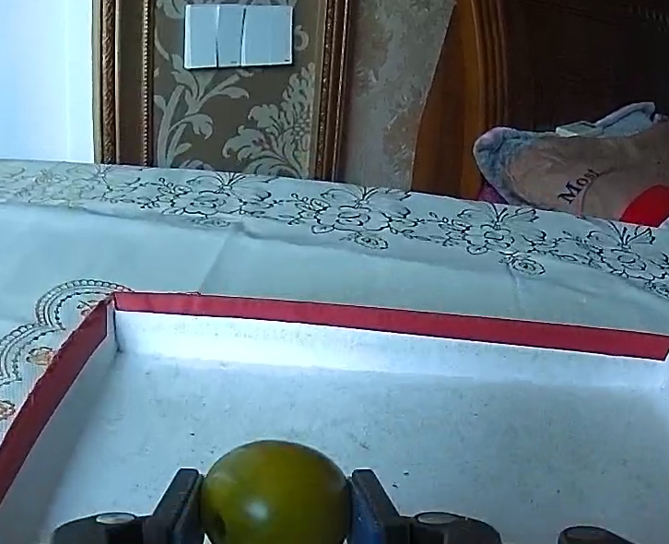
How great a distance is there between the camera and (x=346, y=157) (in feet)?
4.024

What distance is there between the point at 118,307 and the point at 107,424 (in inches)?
2.56

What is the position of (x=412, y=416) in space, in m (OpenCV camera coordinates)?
(0.038, 0.068, 0.324)

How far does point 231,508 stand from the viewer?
0.135 metres

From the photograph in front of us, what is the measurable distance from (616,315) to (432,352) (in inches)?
7.09

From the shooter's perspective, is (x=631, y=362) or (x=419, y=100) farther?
(x=419, y=100)

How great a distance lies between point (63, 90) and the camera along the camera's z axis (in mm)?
837

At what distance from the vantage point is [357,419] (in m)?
0.320

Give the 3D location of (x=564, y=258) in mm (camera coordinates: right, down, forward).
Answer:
(186, -13, 536)

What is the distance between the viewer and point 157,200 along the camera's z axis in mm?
562

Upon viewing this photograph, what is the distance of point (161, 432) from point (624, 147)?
121.0cm

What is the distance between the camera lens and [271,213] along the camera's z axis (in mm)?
558

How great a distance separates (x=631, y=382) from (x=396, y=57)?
0.965m

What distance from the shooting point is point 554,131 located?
135.8cm

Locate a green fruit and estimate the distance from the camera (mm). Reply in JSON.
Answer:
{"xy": [274, 512], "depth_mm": 133}

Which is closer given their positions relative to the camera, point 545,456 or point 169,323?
point 545,456

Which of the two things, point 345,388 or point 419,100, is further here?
point 419,100

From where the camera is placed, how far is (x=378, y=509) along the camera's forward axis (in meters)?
0.123
